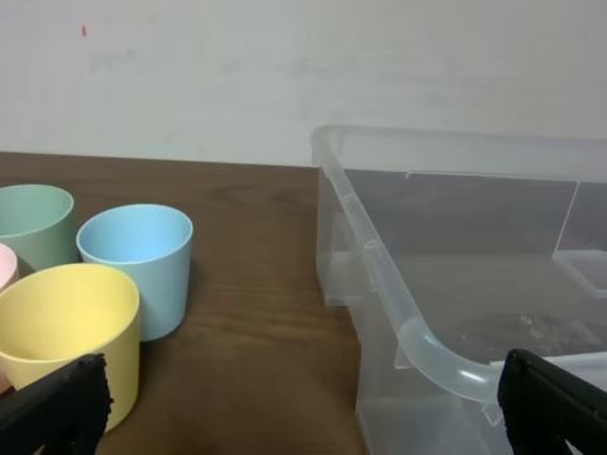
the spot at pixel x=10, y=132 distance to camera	0.55 m
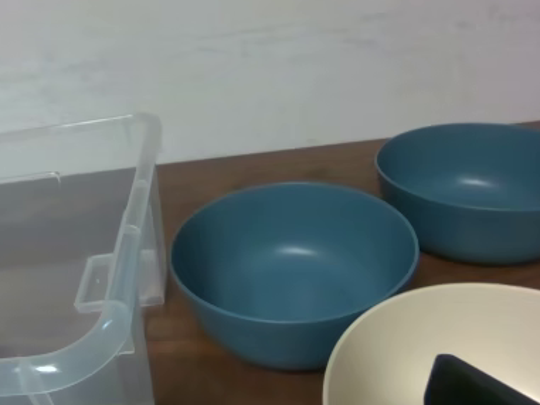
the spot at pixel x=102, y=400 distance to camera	0.18 m
